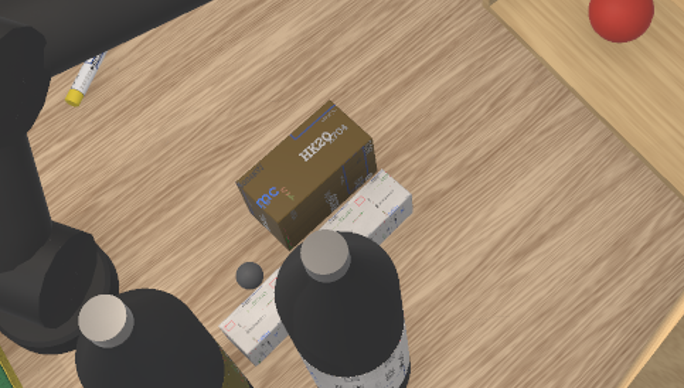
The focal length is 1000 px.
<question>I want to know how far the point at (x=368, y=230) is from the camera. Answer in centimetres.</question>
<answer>91.4</answer>
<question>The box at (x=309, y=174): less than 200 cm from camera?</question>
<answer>Yes.</answer>
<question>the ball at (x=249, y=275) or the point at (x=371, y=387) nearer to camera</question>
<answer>point at (x=371, y=387)</answer>
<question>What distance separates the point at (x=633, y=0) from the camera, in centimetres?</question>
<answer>95.7</answer>
